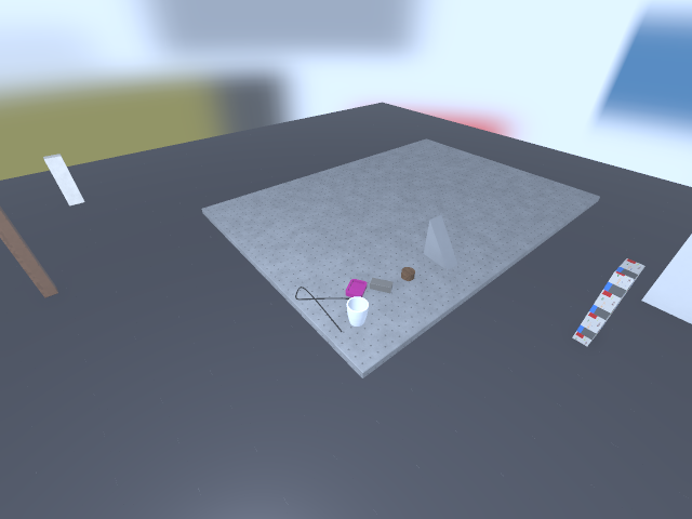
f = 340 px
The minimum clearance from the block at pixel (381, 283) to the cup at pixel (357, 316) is 127 mm.
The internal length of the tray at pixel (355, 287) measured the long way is 62 mm.
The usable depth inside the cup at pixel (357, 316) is 67 mm.
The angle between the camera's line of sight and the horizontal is 38 degrees.
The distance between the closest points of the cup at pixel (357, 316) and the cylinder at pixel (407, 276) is 233 mm.
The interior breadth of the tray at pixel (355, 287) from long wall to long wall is 45 mm.
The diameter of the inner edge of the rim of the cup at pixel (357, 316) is 58 mm.
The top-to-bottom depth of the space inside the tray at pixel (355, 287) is 8 mm.
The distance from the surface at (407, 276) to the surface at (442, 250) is 182 mm.
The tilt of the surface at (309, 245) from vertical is 90 degrees.
